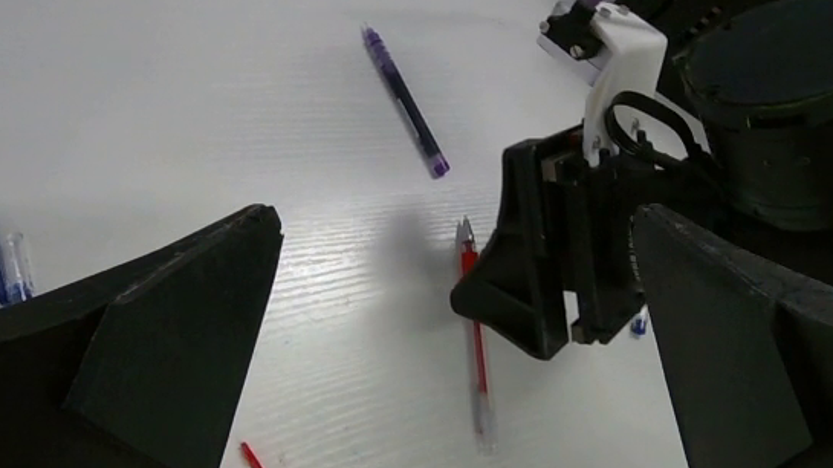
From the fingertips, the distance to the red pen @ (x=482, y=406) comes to 212 mm.
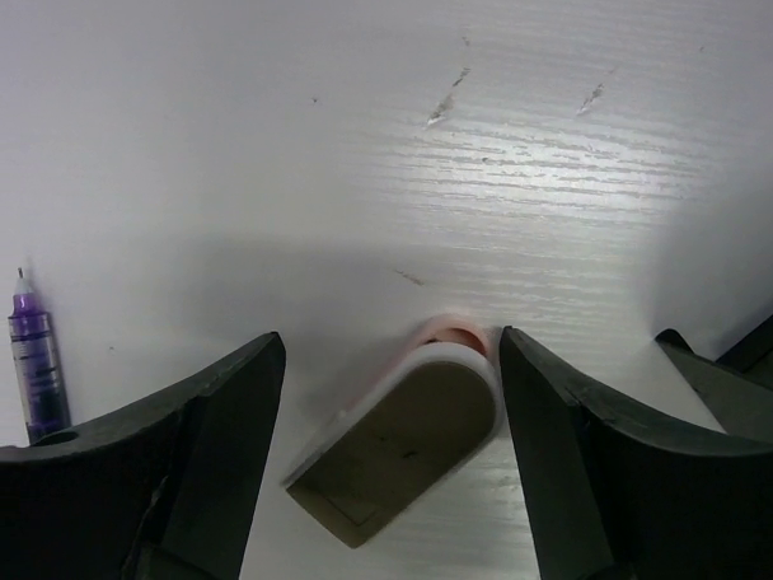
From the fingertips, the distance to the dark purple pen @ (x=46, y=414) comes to 104 mm.
